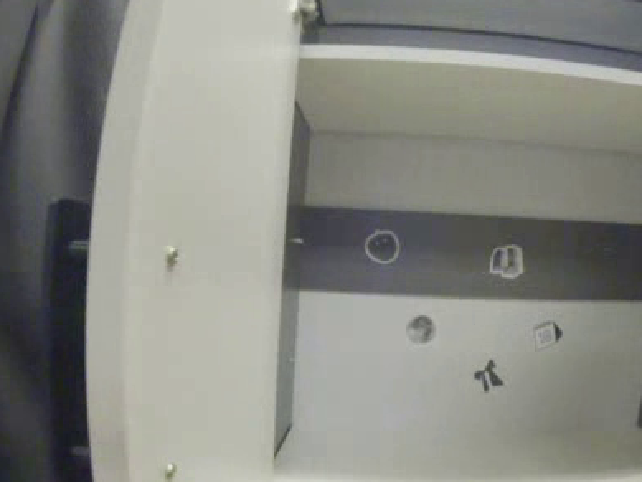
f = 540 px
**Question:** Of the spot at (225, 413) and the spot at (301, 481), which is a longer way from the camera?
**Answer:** The spot at (301, 481), it's more distant.

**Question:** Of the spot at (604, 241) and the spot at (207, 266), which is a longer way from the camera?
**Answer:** The spot at (604, 241), it's more distant.

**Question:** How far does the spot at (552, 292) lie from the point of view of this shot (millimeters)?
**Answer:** It's about 655 mm away.

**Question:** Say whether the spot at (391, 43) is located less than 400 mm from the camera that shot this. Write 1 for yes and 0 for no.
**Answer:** 0

